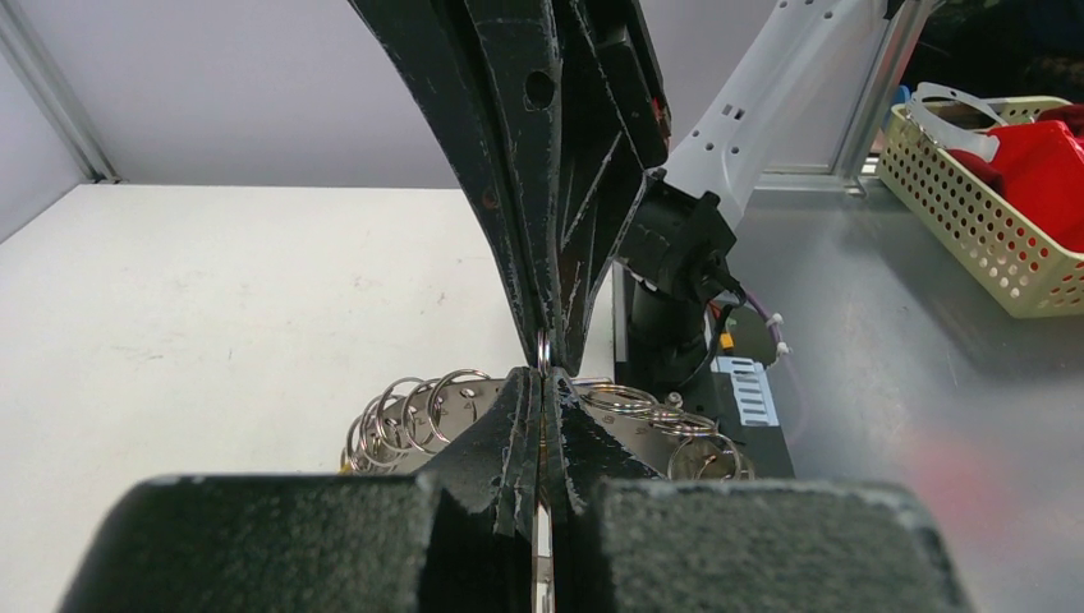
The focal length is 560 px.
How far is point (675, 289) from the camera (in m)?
0.400
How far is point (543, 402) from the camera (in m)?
0.114
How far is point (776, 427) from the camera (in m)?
0.426
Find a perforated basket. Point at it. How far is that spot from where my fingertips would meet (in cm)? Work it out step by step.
Where the fingertips would meet: pixel (543, 380), depth ~ 14.9 cm
Perforated basket: pixel (1029, 273), depth ~ 48.5 cm
Ahead = object depth - fingertip depth = 48.5 - 14.9 = 33.6 cm
Right of the fingertips ~ 42.7 cm
Down from the fingertips ~ -5.1 cm
Total distance = sqrt(ahead**2 + right**2 + down**2) = sqrt(33.6**2 + 42.7**2 + (-5.1)**2) = 54.6 cm
